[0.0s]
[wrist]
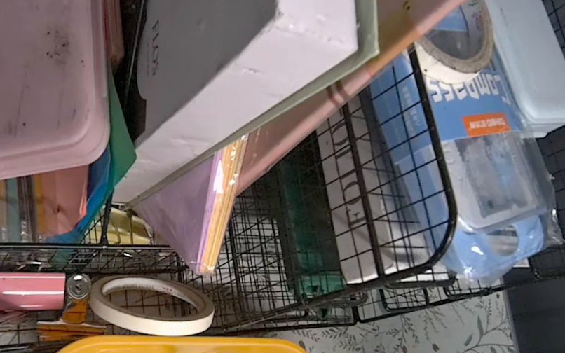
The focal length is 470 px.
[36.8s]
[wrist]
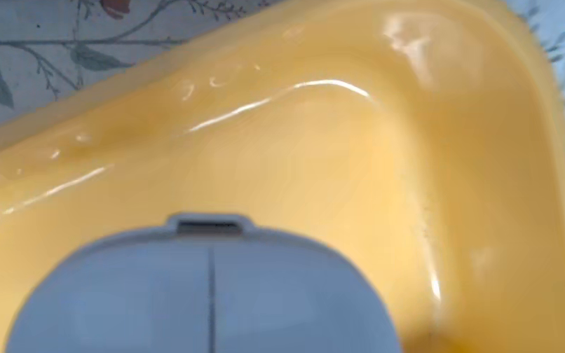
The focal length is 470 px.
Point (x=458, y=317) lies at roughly 19.6 cm from the camera.
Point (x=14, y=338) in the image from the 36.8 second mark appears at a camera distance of 5.2 cm.
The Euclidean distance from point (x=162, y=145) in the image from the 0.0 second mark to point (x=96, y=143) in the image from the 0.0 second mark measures 3.7 cm.
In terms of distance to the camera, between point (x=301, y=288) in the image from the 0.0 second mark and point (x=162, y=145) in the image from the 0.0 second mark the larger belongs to point (x=301, y=288) in the image from the 0.0 second mark.
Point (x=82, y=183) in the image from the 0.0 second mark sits 27.7 cm from the camera.
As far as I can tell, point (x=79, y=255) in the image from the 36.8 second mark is 5.8 cm from the camera.
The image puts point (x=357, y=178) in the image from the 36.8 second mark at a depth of 18.9 cm.
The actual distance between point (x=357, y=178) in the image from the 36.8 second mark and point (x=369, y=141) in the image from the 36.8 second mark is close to 1.3 cm.
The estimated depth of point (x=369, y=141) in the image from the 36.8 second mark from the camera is 18.9 cm.
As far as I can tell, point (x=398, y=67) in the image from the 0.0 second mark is 25.1 cm from the camera.
